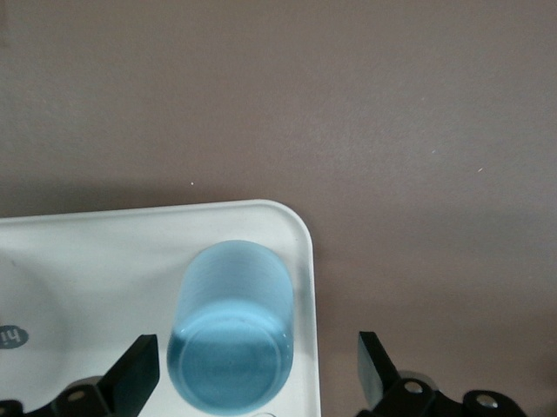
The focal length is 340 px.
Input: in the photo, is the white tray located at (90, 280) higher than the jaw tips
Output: Yes.
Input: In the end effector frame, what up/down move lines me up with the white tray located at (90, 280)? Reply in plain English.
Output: In the gripper's frame, the white tray sits relative to its pointing line, up or down, at 0.5 inches up.
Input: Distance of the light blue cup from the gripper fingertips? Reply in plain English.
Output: Right now, the light blue cup is 1.0 inches from the gripper tips.
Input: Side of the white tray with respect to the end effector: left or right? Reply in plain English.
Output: In this image, the white tray sits on the gripper's left.
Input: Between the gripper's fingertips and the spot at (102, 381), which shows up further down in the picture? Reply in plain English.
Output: In the picture, the spot at (102, 381) appears further down.
